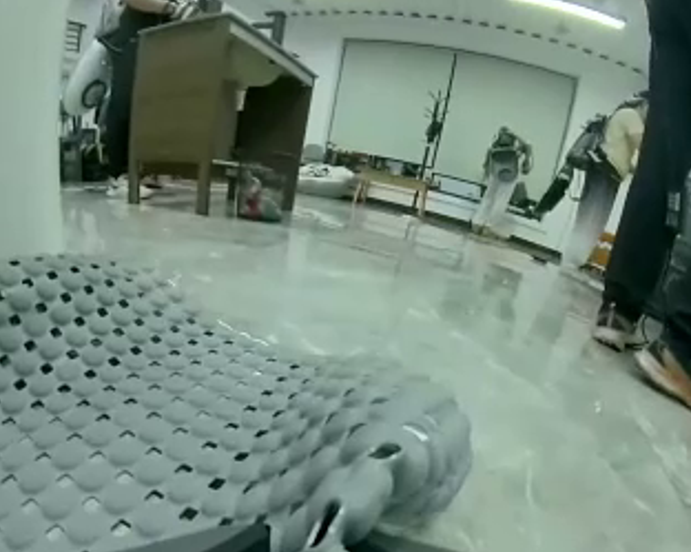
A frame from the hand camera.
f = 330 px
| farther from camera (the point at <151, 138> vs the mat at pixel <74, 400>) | point at <151, 138> |
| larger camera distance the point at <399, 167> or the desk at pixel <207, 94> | point at <399, 167> |
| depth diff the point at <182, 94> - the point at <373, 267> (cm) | 23.3 |
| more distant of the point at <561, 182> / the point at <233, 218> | point at <561, 182> |
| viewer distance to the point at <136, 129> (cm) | 115.5 |
